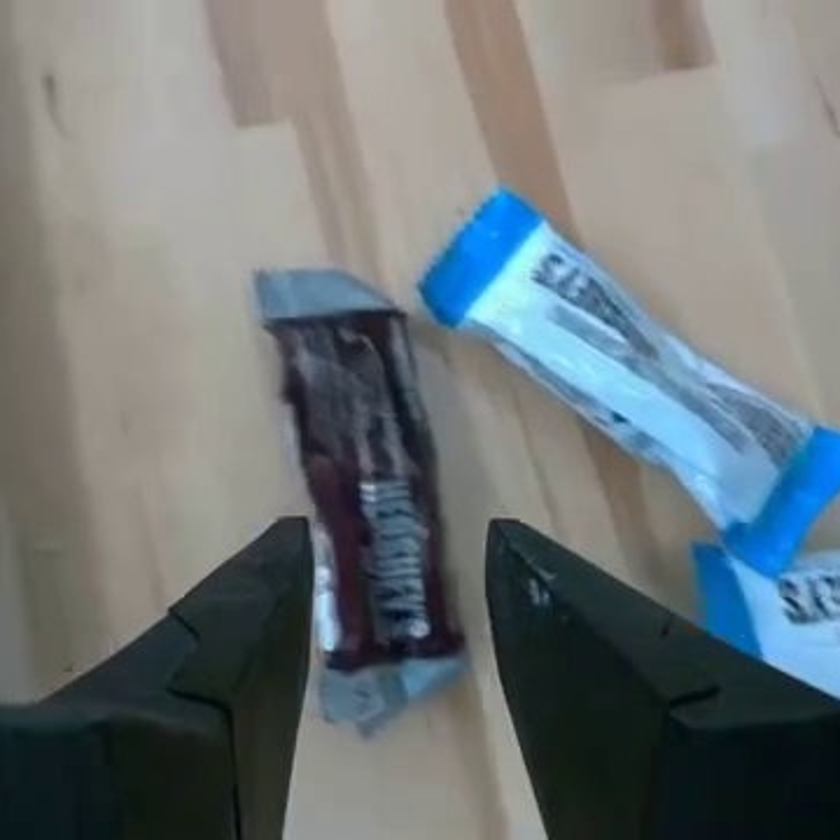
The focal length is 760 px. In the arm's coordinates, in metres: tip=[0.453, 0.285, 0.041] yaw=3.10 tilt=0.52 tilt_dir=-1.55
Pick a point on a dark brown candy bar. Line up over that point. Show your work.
Dark brown candy bar: pixel (388, 628)
Spot straight below the gripper: (400, 558)
Error right in the image ≈ -0.002 m
Error up in the image ≈ -0.013 m
Image right, in the arm's axes = (cos(yaw), sin(yaw)) = (cos(3.10), sin(3.10)) = (-0.999, 0.042)
Image up, in the arm's axes = (-sin(yaw), cos(yaw)) = (-0.042, -0.999)
Move = error right × image right + error up × image up = -0.002 × (-0.999, 0.042) + (-0.013) × (-0.042, -0.999) = (0.003, 0.013) m
Goal = tip + move = (0.453, 0.285) + (0.003, 0.013) = (0.456, 0.298) m
Length of the move = √(0.003² + 0.013²) = 0.013 m
Lined up already (within 0.02 m)? 0.013 < 0.02, so yes
